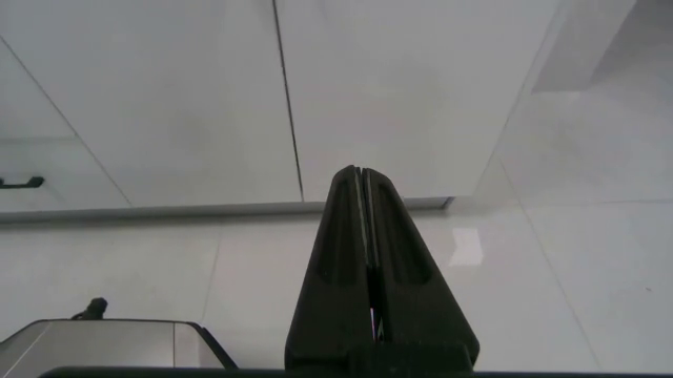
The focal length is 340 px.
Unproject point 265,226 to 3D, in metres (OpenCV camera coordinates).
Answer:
(-0.177, 0.088, 0.865)

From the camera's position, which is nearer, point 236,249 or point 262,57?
point 262,57

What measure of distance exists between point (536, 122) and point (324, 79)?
2.935 feet

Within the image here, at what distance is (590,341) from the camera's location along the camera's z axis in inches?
27.66

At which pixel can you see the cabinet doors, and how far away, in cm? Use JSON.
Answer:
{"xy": [421, 95], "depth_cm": 59.5}

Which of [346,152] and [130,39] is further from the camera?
[346,152]

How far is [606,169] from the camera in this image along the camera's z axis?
3.295 feet

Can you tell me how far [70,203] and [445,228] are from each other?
34.98 inches

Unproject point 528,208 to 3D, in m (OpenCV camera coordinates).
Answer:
(0.512, 0.045, 0.918)

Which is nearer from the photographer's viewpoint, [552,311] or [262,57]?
[262,57]

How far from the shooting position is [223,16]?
48.0cm

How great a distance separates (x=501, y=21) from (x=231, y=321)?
732mm

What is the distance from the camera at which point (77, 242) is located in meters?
0.849

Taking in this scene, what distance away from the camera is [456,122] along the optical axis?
648mm

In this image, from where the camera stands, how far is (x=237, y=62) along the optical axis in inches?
21.06

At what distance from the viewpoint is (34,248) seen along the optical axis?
84.1cm

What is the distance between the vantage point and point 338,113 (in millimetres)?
616

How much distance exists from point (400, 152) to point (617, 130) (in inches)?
35.25
